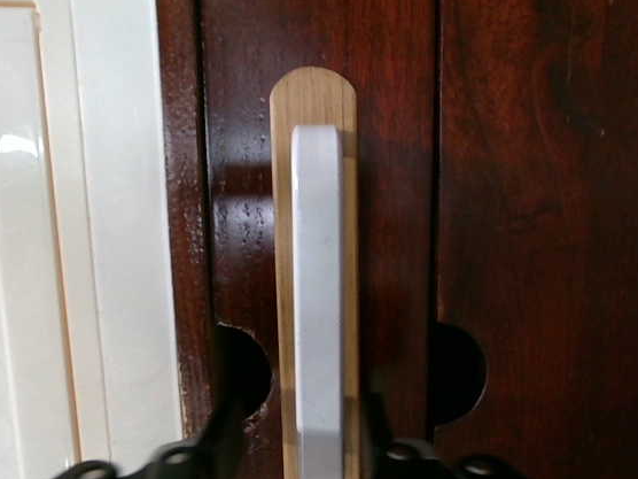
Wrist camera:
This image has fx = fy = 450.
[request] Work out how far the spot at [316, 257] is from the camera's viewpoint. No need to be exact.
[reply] Estimated at 0.13 metres.
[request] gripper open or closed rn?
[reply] Looks open
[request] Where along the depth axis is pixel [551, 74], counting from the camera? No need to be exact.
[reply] Maybe 0.15 metres.
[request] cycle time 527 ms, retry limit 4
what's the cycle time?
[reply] The cycle time is 527 ms.
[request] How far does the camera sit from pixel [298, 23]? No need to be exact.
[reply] Close to 0.15 metres.
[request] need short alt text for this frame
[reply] White bar on light wood strip, dark wood panels behind
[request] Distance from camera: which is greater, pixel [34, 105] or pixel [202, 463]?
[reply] The more distant is pixel [34, 105].
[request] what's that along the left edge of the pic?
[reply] It's a glossy white panel or trim with thin tan lines running down it.
